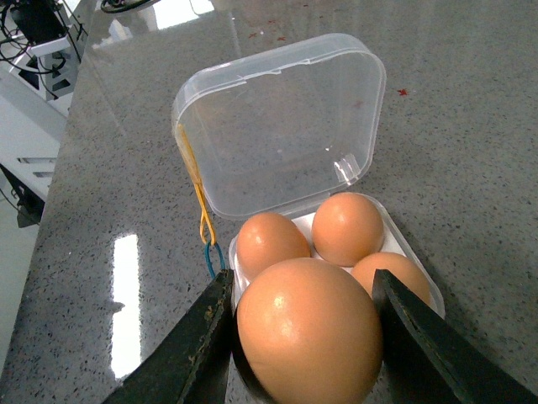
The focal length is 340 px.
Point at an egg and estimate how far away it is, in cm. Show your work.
Pixel: (308, 326)
Endpoints: (238, 331), (381, 331)
Size in pixels = 381 - 238 = 143 px
True size ≈ 3.5 cm
Depth = focal length * true size / size in pixels = 340 * 3.5 / 143 = 8.3 cm
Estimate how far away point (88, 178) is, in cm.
33.5
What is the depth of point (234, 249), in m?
0.200
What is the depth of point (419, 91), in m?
0.345
